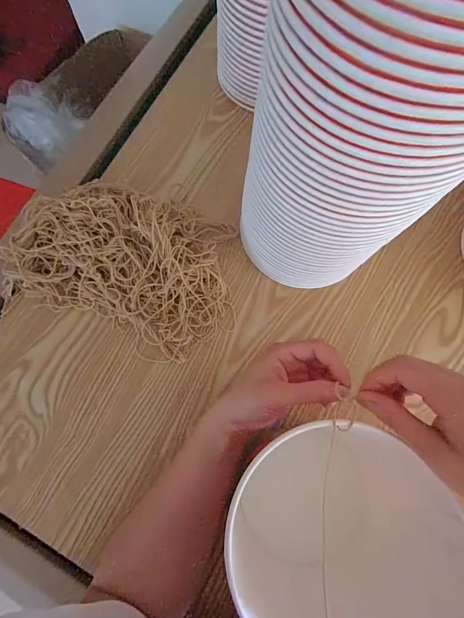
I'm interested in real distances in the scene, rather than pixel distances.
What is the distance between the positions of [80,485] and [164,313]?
20.9 cm

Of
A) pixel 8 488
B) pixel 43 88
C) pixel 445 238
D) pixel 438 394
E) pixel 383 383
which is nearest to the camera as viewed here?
pixel 438 394

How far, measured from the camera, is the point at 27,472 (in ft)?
1.111

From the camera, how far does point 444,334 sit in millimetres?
391

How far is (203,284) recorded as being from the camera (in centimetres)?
37.2

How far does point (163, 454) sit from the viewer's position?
0.347 m

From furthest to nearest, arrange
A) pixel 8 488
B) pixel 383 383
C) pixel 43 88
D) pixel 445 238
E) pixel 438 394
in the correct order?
pixel 43 88
pixel 445 238
pixel 8 488
pixel 383 383
pixel 438 394

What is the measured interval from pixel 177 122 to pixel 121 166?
10.7 centimetres

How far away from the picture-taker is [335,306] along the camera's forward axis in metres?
0.395

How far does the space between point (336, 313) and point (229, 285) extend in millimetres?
134

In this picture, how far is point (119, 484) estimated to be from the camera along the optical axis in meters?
0.341

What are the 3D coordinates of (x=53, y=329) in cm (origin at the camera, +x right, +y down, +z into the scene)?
(-21.6, 2.4, 37.2)

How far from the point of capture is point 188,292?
14.59 inches

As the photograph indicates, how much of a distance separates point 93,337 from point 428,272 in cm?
41.8

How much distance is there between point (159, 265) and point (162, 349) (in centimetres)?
9.6

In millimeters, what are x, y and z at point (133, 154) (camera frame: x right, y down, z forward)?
(-134, -211, 427)

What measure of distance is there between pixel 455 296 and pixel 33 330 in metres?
0.509

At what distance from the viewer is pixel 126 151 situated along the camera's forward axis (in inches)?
16.84

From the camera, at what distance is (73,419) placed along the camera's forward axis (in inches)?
13.93

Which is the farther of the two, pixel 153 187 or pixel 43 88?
pixel 43 88

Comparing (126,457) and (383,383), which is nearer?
(383,383)

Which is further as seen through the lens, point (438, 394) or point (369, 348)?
point (369, 348)

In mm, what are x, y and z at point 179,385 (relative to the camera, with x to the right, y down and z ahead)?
(-61, 89, 367)
